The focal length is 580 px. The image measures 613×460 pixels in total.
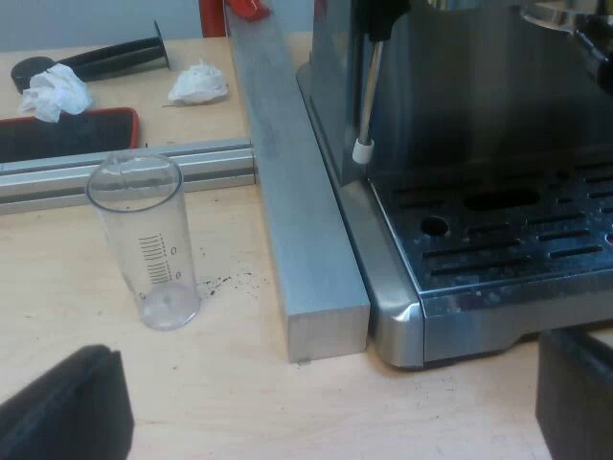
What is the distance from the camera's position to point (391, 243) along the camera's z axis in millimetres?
373

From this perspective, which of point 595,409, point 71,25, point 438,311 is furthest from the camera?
point 71,25

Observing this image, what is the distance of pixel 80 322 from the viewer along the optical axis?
0.40 meters

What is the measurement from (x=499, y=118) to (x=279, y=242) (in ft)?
0.58

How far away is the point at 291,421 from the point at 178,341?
0.10 meters

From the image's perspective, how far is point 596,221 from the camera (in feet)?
1.27

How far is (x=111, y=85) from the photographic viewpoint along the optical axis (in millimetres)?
603

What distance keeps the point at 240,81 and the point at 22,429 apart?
18.71 inches

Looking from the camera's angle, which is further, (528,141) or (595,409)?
(528,141)

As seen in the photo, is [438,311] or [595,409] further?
[438,311]

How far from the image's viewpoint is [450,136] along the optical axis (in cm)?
40.7

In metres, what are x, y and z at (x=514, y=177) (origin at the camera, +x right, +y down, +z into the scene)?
(0.144, -0.048, 0.418)

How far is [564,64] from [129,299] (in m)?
0.34

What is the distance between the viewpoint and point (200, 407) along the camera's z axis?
1.154ft

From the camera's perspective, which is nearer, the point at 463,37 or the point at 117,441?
the point at 117,441

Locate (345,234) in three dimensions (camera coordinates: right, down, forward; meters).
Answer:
(0.021, -0.007, 0.388)

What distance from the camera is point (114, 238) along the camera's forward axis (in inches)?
13.03

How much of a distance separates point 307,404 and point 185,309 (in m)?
0.10

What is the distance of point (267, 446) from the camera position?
0.34 meters

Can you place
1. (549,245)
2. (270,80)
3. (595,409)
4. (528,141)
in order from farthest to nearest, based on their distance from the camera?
1. (270,80)
2. (528,141)
3. (549,245)
4. (595,409)

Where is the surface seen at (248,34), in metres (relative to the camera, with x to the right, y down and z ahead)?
(-0.066, -0.212, 0.587)

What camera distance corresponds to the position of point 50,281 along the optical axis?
42.0cm
